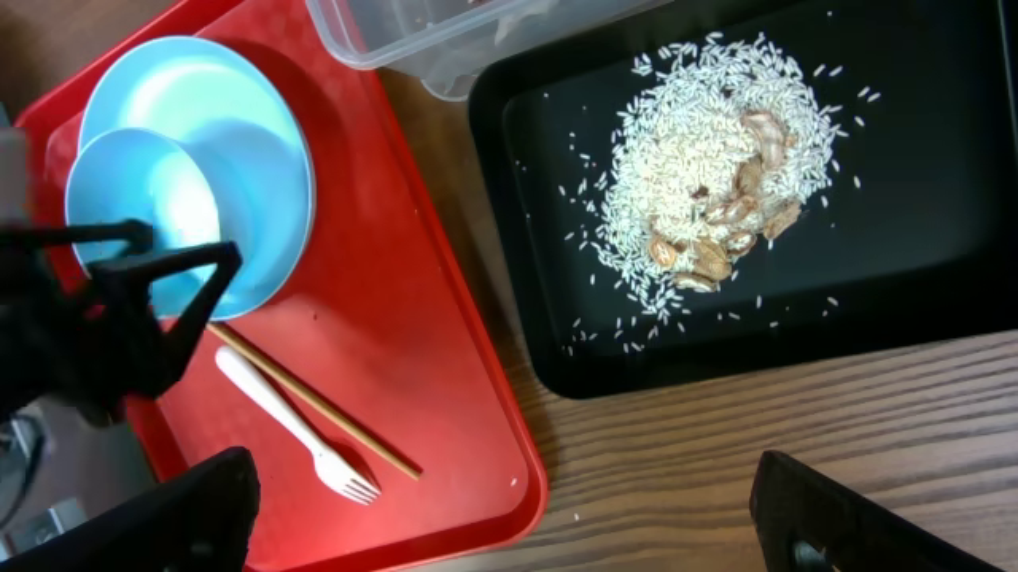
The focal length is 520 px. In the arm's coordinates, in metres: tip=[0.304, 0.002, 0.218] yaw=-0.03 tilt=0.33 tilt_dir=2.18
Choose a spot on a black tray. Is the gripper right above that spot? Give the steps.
Black tray: at (955, 239)
Spot straight below the gripper: (580, 282)
Offset right in the image: about 0.190 m
Offset up in the image: about 0.031 m
Image right, in the arm's axes = (cos(yaw), sin(yaw)) = (cos(-0.03), sin(-0.03)) = (1.000, -0.030)
Image up, in the arm's axes = (-sin(yaw), cos(yaw)) = (0.030, 1.000)
Move = offset right * image right + offset up * image up = 0.190 * (1.000, -0.030) + 0.031 * (0.030, 1.000) = (0.191, 0.025) m
New position = tip + move = (0.304, 0.002) + (0.191, 0.025) = (0.495, 0.027) m
Length of the move = sqrt(0.191^2 + 0.025^2) = 0.193 m
Lined up (within 0.02 m)? 0.193 >= 0.02, so no
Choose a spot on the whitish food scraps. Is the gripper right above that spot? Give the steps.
Whitish food scraps: at (700, 177)
Spot straight below the gripper: (580, 282)
Offset right in the image: about 0.063 m
Offset up in the image: about 0.062 m
Image right, in the arm's axes = (cos(yaw), sin(yaw)) = (cos(-0.03), sin(-0.03)) = (1.000, -0.030)
Image up, in the arm's axes = (-sin(yaw), cos(yaw)) = (0.030, 1.000)
Move = offset right * image right + offset up * image up = 0.063 * (1.000, -0.030) + 0.062 * (0.030, 1.000) = (0.065, 0.060) m
New position = tip + move = (0.304, 0.002) + (0.065, 0.060) = (0.369, 0.062) m
Length of the move = sqrt(0.065^2 + 0.060^2) = 0.088 m
Lined up (within 0.02 m)? 0.088 >= 0.02, so no
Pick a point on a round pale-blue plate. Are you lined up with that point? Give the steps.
Round pale-blue plate: at (240, 112)
Spot straight below the gripper: (580, 282)
Offset right in the image: about -0.223 m
Offset up in the image: about 0.105 m
Image right, in the arm's axes = (cos(yaw), sin(yaw)) = (cos(-0.03), sin(-0.03)) = (1.000, -0.030)
Image up, in the arm's axes = (-sin(yaw), cos(yaw)) = (0.030, 1.000)
Move = offset right * image right + offset up * image up = -0.223 * (1.000, -0.030) + 0.105 * (0.030, 1.000) = (-0.220, 0.112) m
New position = tip + move = (0.304, 0.002) + (-0.220, 0.112) = (0.084, 0.114) m
Length of the move = sqrt((-0.220)^2 + 0.112^2) = 0.247 m
Lined up (within 0.02 m)? 0.247 >= 0.02, so no
